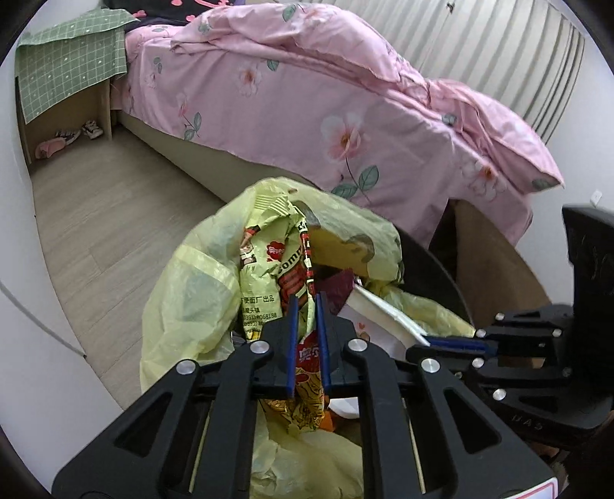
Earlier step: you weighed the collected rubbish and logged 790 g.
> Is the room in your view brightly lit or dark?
Brightly lit
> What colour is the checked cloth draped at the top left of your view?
Green
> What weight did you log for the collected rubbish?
I logged 790 g for the collected rubbish.
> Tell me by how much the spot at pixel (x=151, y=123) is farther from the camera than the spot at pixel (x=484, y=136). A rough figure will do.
Around 43 cm
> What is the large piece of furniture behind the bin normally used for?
Sleeping on
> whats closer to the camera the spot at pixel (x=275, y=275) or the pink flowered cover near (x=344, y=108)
The spot at pixel (x=275, y=275)
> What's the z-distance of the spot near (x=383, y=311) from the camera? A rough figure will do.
Around 15 cm
